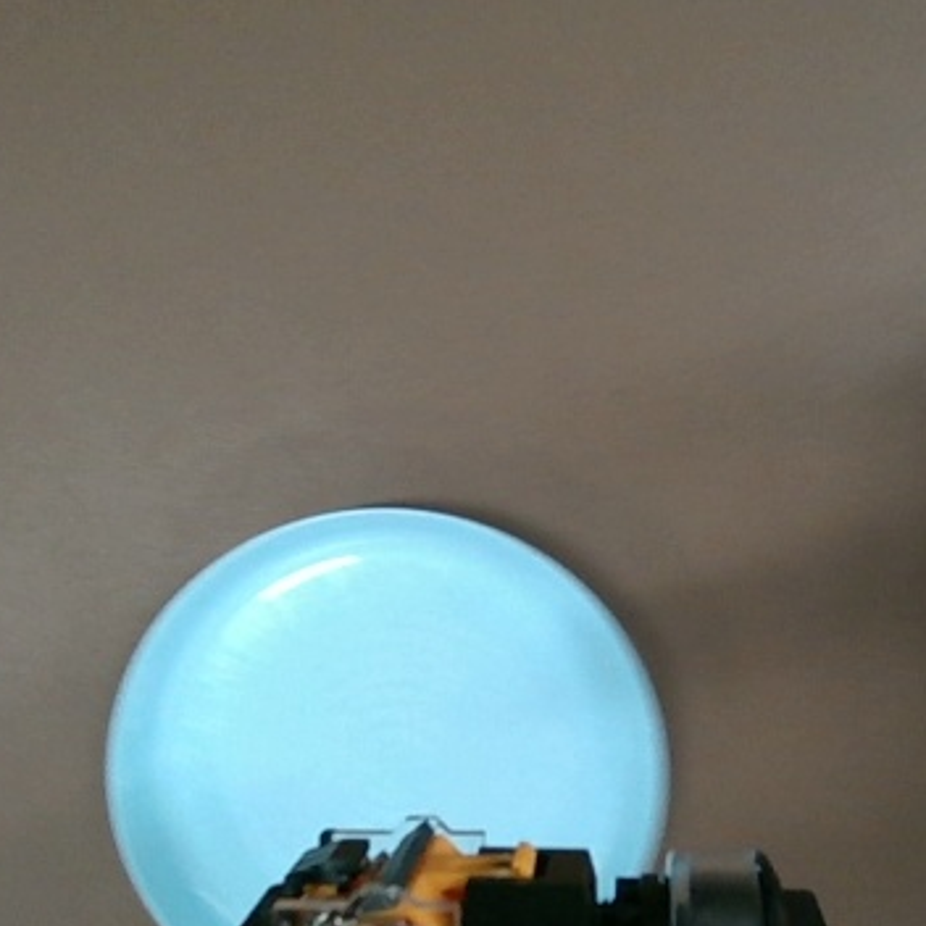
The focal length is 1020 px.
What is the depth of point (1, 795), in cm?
35.2
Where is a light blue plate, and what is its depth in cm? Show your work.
Position in the image: (380, 666)
Edge pixels: (109, 770), (644, 665)
Apparent size = sqrt((644 - 109)^2 + (770 - 665)^2) = 545 px
Real size: about 18.0 cm
Distance from the camera = focal length * real size / apparent size = 1020 * 18.0 / 545 = 33.7 cm
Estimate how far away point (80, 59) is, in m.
0.324
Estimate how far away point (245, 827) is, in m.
0.351
